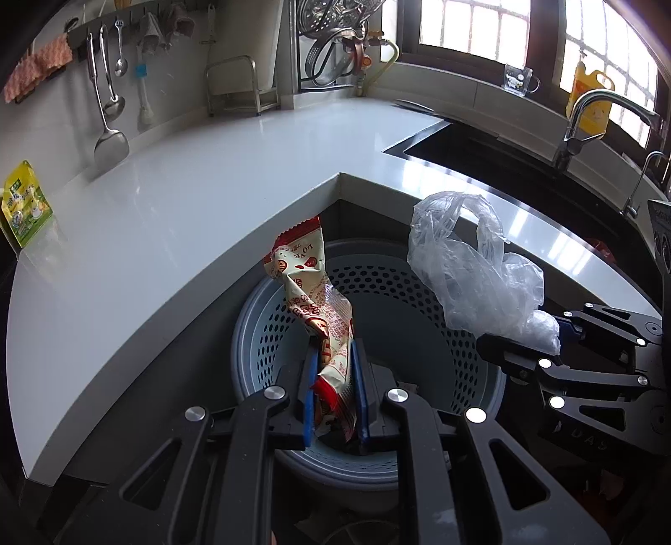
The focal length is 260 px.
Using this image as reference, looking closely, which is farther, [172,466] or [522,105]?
[522,105]

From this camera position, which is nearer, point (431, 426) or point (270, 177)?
point (431, 426)

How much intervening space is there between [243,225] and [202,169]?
17.6 cm

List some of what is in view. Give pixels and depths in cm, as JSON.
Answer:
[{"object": "crinkly red-and-cream foil snack wrapper", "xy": [318, 302], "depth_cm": 12.4}, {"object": "perforated blue-grey bin", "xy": [268, 318], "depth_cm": 26.9}]

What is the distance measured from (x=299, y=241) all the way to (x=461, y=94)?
0.76 m

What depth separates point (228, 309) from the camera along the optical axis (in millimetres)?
235

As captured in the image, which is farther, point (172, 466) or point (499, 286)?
point (499, 286)

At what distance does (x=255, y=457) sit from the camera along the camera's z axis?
4.9 centimetres

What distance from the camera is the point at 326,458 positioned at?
201mm

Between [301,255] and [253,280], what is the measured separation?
13.5 centimetres

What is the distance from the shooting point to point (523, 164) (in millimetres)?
465

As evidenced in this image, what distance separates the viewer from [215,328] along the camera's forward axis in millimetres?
229

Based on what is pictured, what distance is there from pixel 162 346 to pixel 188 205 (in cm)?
15.6

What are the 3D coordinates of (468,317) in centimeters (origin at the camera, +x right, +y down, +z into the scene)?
(7.6, 2.1, 13.2)

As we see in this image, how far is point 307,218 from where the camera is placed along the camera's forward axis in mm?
270

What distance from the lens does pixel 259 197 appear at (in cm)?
24.5

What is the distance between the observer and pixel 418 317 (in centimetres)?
34.6

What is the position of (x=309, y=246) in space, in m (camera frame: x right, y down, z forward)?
(-0.014, -0.018, 0.133)
